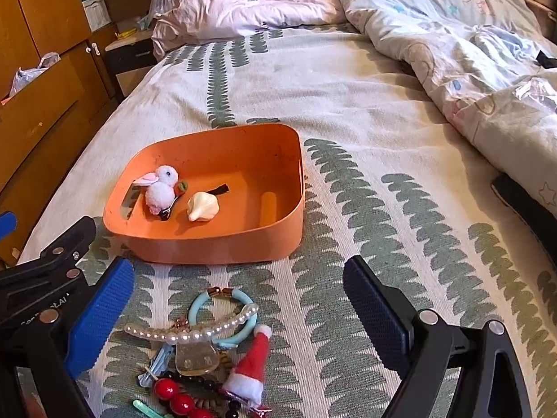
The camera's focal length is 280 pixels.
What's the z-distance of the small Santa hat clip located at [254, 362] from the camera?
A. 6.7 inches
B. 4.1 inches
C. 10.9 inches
A

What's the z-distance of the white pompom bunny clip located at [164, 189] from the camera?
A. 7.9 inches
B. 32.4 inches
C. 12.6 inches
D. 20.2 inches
C

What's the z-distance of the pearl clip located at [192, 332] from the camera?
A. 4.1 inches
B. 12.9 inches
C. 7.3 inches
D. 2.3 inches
C

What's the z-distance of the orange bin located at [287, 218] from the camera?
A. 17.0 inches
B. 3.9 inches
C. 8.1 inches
C

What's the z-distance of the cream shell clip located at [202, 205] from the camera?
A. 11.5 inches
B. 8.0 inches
A

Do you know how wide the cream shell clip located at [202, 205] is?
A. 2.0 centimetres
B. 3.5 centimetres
B

